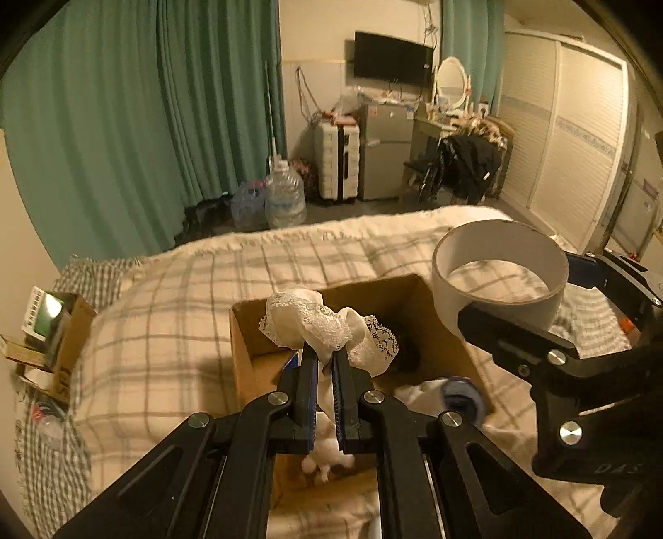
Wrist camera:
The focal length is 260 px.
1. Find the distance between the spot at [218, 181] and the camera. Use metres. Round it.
1.98 metres
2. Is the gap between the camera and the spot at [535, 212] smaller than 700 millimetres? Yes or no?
no
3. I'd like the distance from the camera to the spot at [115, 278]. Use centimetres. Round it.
41 centimetres
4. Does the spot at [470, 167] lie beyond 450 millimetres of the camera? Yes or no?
yes
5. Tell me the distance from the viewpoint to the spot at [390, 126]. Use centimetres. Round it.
156 centimetres
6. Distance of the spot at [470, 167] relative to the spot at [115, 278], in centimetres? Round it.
150 centimetres
